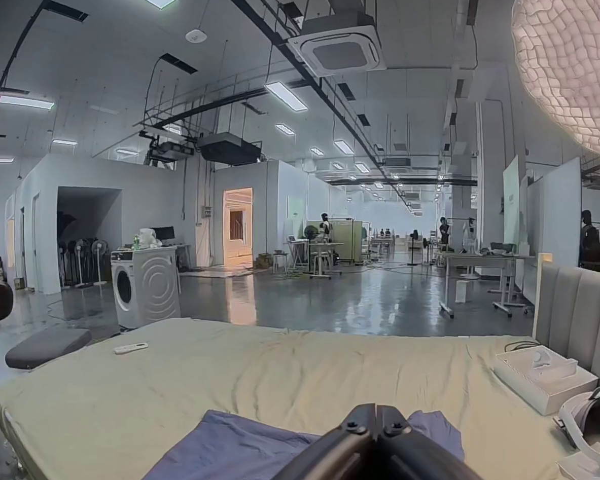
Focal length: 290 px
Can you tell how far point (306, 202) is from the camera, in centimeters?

808.0 cm

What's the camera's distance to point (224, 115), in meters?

7.654 m

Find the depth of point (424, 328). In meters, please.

2.607 m

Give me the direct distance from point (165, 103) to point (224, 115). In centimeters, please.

175.6 cm

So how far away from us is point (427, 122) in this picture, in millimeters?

7378 mm

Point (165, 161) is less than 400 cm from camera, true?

no

